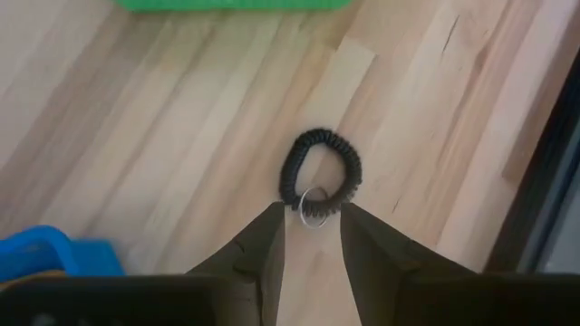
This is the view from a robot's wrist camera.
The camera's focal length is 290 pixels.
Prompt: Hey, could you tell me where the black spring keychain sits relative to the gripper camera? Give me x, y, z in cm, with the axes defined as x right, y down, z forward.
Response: (1.8, 2.6, 17.1)

